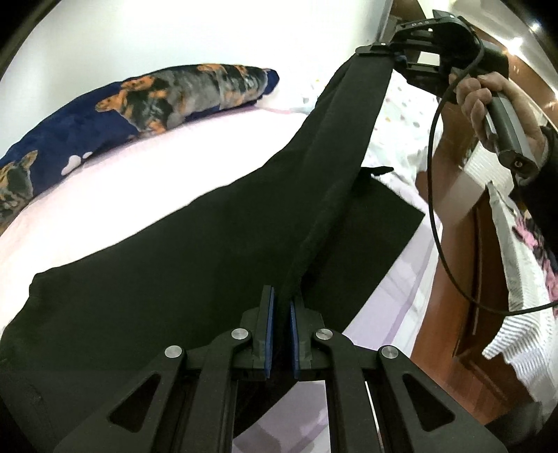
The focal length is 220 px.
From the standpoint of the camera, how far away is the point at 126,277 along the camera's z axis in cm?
14.3

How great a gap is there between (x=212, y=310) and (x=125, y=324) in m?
0.072

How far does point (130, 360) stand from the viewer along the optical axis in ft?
0.337

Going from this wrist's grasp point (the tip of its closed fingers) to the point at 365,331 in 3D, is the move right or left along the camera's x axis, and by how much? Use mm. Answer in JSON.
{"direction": "right", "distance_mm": 80}

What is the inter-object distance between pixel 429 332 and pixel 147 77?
1.547 meters

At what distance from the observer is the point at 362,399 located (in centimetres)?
4.3

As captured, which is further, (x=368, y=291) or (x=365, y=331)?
(x=368, y=291)

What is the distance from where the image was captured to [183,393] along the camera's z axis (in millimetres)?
53

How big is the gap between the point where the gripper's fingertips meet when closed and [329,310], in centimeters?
7.2

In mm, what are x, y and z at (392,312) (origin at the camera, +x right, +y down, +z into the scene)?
(117, 81, 192)

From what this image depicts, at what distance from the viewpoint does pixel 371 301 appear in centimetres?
19.7

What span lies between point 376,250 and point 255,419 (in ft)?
0.707

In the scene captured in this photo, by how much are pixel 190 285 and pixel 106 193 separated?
22.5 cm

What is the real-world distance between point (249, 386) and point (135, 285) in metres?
0.115

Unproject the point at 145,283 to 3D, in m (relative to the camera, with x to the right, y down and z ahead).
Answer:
(-0.106, 0.038, 0.142)

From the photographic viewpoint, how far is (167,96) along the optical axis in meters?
0.309

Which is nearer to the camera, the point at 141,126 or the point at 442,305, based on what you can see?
the point at 141,126

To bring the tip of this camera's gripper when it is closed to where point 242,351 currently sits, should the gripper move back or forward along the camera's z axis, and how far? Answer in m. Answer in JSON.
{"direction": "back", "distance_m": 0.060}

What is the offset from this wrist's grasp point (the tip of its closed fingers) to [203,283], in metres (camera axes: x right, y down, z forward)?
(-0.056, 0.000, 0.017)

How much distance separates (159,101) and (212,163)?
0.630 ft

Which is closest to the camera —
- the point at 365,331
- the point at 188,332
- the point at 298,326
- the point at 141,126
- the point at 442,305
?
the point at 298,326

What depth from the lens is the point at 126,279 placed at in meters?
0.143

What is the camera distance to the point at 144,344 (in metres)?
0.113

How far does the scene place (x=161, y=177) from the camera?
0.269 metres

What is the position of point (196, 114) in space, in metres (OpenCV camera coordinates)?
(-0.184, -0.268, 0.395)

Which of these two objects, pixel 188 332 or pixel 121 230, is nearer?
pixel 188 332

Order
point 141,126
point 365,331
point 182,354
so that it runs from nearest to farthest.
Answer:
point 182,354
point 365,331
point 141,126
